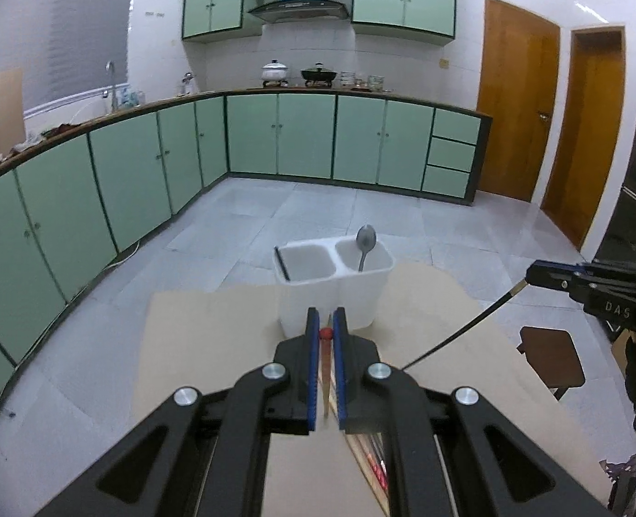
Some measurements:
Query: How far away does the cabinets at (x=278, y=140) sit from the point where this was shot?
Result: 213cm.
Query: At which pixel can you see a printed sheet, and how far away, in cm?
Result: I'd need a view that shows the printed sheet, and this one doesn't.
